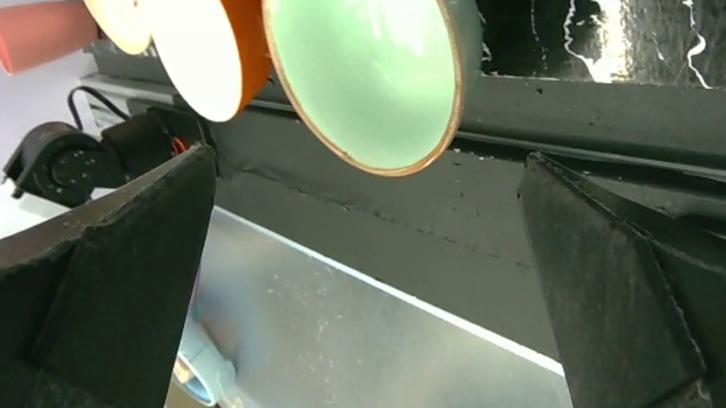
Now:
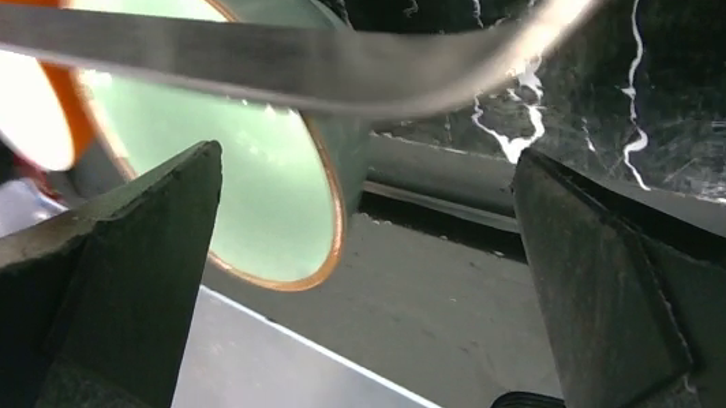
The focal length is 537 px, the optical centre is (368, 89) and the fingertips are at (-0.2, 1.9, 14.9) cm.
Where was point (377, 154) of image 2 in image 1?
[484, 102]
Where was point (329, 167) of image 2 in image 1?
[457, 46]
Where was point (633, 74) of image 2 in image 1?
out of view
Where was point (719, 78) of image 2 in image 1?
out of view
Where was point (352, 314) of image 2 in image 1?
[456, 259]
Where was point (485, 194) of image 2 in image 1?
[572, 130]
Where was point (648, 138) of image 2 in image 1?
[706, 41]
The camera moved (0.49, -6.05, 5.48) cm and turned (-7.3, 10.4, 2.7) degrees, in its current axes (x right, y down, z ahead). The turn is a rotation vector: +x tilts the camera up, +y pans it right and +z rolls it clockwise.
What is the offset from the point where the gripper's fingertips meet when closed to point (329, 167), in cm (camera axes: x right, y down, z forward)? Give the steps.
In image 1: (457, 46)
Lens distortion: small
With the camera's turn undone = (457, 46) rotated by (7.3, -10.4, -2.7) degrees = (356, -25)
Disparity in y = -25 - 167 = -192 px
Pixels from centre = -25 - 89 = -114 px
Depth = (focal length · move down - pixels from centre · move ahead) / disparity = (537 · (-6.05) - (-114) · 5.48) / (-192) = (-3248.85 - (-624.72)) / (-192) = -2624.13 / (-192) = 13.7 cm
Right of the camera = (x - centre x) · depth / focal length = (329 - 368) · 13.7 / 537 = -1.0 cm
Down from the camera = (y - centre y) · depth / focal length = (167 - 89) · 13.7 / 537 = 2.0 cm
Offset = (right, down, depth) - fingertips = (-1.0, 2.0, 13.7) - (-0.2, 1.9, 14.9) = (-0.8, 0.1, -1.2) cm
Between the fingers? yes
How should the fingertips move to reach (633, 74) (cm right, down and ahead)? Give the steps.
In image 1: out of view, so can't triangulate
Depth ≈ 14.1 cm
Right of the camera = (x - centre x) · depth / focal length = (633 - 368) · 14.1 / 537 = 7.0 cm
Down from the camera = (y - centre y) · depth / focal length = (74 - 89) · 14.1 / 537 = -0.4 cm
Offset = (right, down, depth) - fingertips = (7.0, -0.4, 14.1) - (-0.2, 1.9, 14.9) = (7.2, -2.3, -0.8) cm
Between the fingers? no
